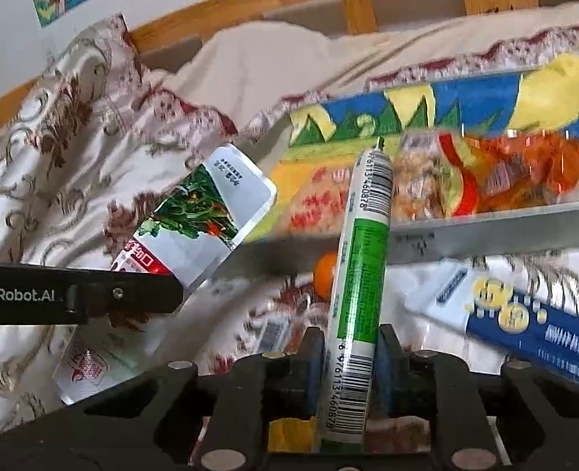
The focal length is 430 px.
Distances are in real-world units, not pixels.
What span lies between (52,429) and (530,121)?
1.358ft

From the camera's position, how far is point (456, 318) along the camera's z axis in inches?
8.23

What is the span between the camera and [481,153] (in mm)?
259

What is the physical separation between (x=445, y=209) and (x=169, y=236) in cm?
17.4

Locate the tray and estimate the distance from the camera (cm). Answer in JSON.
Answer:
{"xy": [545, 229], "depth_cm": 21.1}

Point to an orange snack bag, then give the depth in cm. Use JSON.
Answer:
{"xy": [528, 171], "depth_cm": 21.3}

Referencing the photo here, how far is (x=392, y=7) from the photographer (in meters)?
0.587

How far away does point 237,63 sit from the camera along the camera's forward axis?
607 millimetres

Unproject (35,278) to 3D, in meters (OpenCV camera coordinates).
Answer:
(-0.085, 0.014, 0.124)

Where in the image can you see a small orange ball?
[326, 272]

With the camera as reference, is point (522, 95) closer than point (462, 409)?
No

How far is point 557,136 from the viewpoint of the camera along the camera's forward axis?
0.718 feet

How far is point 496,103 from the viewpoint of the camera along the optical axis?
15.05 inches

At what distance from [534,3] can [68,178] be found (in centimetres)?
71.8

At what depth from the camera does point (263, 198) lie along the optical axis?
0.704 feet

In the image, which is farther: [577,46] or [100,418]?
[577,46]

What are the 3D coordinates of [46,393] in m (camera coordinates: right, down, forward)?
(-0.177, 0.110, 0.255)

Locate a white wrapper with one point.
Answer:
(85, 369)

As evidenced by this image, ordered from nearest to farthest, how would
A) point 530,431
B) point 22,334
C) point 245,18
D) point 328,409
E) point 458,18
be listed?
point 530,431 < point 328,409 < point 22,334 < point 458,18 < point 245,18

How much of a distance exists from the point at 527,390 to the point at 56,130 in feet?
1.856

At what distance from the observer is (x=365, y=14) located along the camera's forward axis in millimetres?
596
